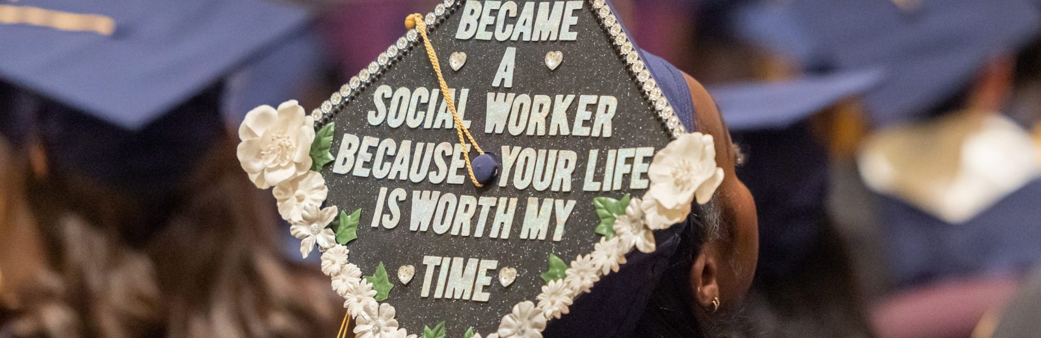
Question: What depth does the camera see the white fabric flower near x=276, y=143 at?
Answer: About 132 cm from the camera.

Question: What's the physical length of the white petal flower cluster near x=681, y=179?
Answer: Approximately 8 cm.

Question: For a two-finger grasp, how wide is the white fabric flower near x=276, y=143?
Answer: Roughly 8 cm.

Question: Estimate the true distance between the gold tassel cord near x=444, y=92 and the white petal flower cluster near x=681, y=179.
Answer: Approximately 22 cm.

